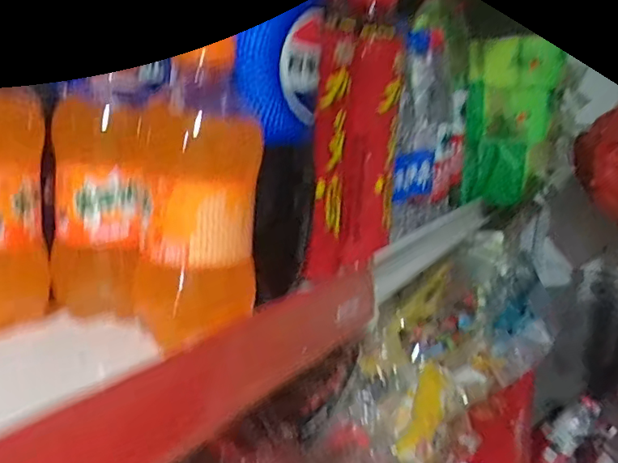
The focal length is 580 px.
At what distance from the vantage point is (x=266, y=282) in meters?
0.35

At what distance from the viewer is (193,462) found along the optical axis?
600 mm

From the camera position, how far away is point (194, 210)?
10.53 inches

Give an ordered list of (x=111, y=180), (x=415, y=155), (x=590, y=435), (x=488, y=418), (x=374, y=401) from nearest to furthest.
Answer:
(x=111, y=180)
(x=415, y=155)
(x=374, y=401)
(x=488, y=418)
(x=590, y=435)

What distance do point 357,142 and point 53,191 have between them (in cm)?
23.1

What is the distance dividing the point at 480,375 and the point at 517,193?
0.27 meters

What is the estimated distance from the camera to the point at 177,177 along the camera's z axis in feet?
0.88

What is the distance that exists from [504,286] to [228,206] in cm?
79.9

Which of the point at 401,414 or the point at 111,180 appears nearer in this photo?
the point at 111,180

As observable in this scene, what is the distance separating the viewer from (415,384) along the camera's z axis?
730mm

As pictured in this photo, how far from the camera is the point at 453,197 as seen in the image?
745mm

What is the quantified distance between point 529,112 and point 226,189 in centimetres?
86.6

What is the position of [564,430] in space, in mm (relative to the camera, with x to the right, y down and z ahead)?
(571, 445, 1295)

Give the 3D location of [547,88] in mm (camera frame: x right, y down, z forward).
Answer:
(416, -249, 1007)

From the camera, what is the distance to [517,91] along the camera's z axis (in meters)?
1.01

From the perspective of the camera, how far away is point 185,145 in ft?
0.90

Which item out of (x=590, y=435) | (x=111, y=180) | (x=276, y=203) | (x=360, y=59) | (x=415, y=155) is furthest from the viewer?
(x=590, y=435)

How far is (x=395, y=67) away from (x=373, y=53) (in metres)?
0.02

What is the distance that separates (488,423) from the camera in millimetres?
1070

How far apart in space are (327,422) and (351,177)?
0.25 metres

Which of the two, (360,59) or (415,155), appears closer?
(360,59)

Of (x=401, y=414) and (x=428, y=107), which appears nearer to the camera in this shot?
(x=428, y=107)

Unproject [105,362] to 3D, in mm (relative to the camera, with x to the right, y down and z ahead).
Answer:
(-112, 72, 318)
